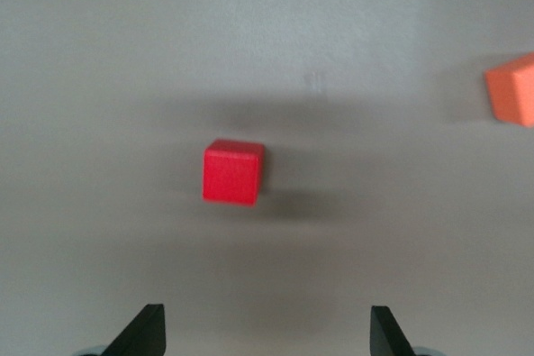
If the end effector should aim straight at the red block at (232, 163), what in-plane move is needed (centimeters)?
Move 4.2 centimeters to the left and 6.5 centimeters up to align with the red block at (232, 163).
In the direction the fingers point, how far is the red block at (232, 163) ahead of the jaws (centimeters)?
Approximately 15.6 centimeters.
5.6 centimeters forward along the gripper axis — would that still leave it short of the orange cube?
yes
